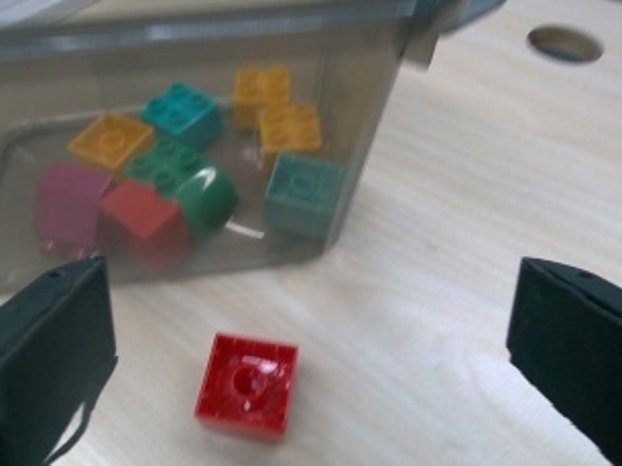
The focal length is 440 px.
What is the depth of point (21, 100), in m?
0.11
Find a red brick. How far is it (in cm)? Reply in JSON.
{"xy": [249, 385], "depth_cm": 16.3}
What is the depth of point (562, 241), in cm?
21.6
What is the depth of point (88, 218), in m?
0.16
